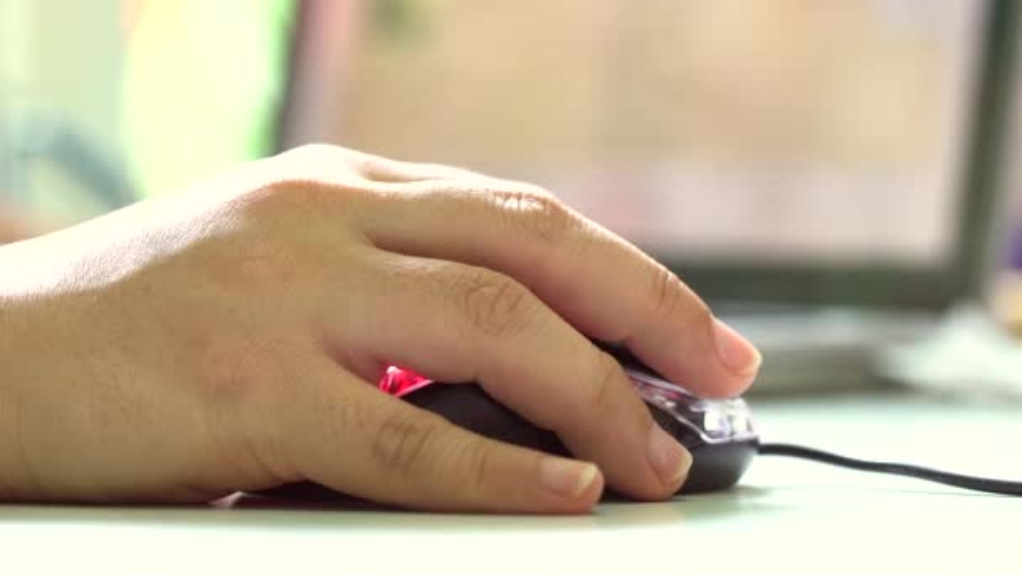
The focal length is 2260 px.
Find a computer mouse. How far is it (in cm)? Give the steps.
Pixel: (663, 399)
Edges: (273, 490), (753, 429)
Size in pixels = sqrt((753 - 273)**2 + (490 - 429)**2) = 484 px
Physical size ~ 10.0 cm
Distance from the camera = focal length * physical size / size in pixels = 2260 * 10.0 / 484 = 46.7 cm
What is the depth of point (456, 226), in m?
0.452
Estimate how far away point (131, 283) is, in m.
0.447
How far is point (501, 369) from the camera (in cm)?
44.0
